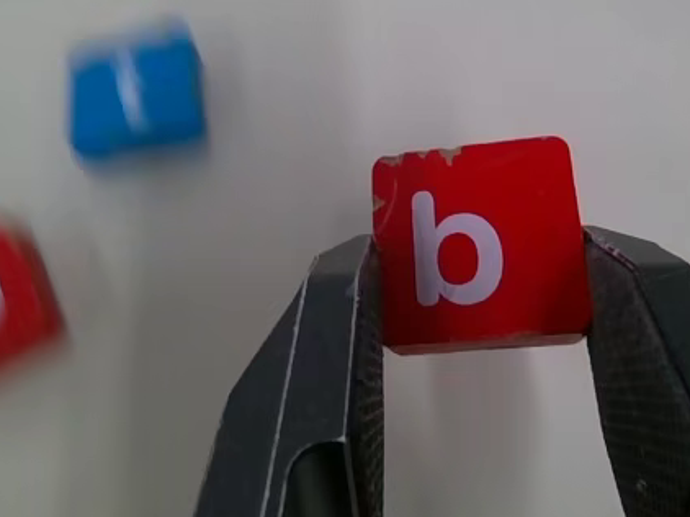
How far off is point (419, 331) from whoever took this picture?
Options: 17.2 centimetres | 5.4 centimetres | 9.6 centimetres
9.6 centimetres
How far does point (115, 288) lie from the point of view of this shot?
Options: 27.4 centimetres | 52.5 centimetres | 14.3 centimetres | 7.5 centimetres
14.3 centimetres
Looking at this photo, what's the depth of point (566, 303)?
Options: 9.2 centimetres | 5.0 centimetres
9.2 centimetres
